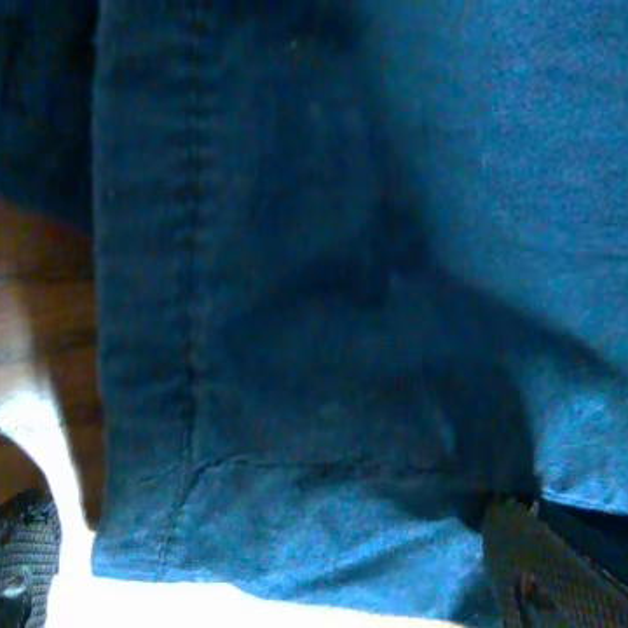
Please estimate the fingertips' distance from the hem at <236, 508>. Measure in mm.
About 7 millimeters
